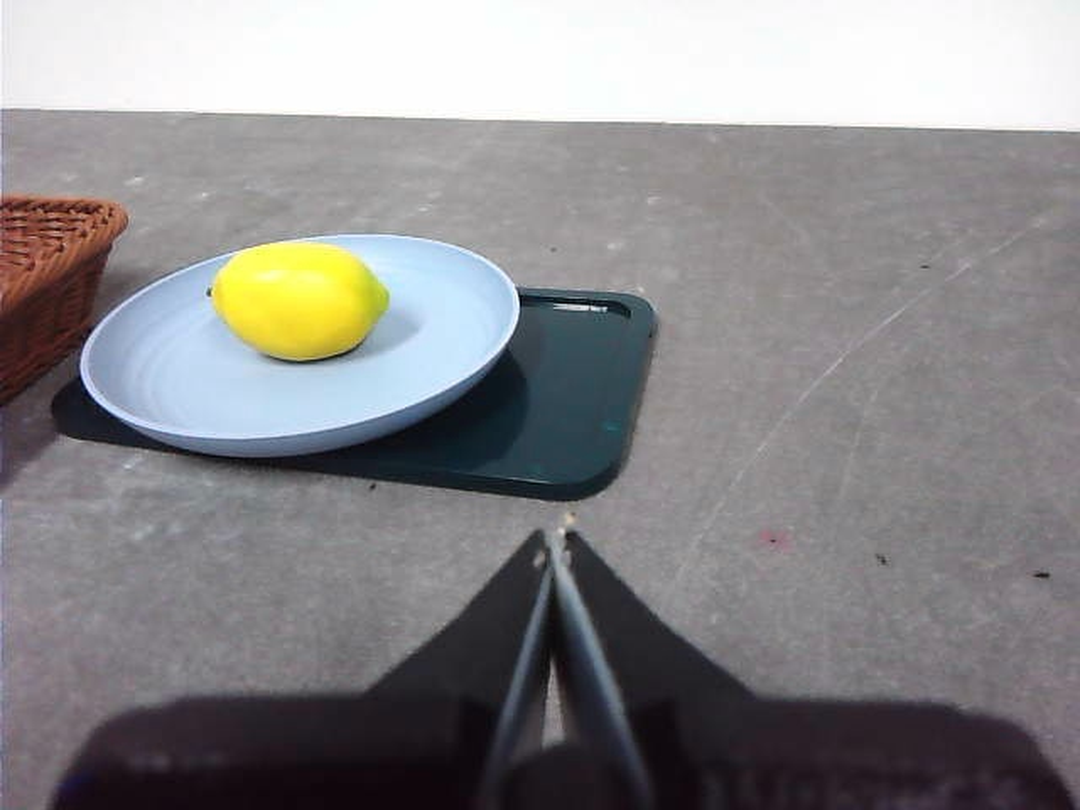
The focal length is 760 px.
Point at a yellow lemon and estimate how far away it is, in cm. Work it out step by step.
Location: (294, 299)
Edges: (249, 249), (350, 349)
Size in pixels = √((350 − 249)² + (349 − 249)²) = 142 px
Actual size ≈ 6.3 cm
Depth = focal length × actual size / size in pixels = 760 × 6.3 / 142 = 33.7 cm
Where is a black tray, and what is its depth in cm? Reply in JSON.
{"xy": [542, 431], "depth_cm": 33.0}
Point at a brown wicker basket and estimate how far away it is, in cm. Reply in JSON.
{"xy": [31, 321], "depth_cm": 35.4}
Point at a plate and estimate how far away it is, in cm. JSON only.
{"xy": [162, 363], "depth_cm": 36.5}
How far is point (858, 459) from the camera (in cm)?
31.4
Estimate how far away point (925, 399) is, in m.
0.345
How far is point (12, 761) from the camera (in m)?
0.218
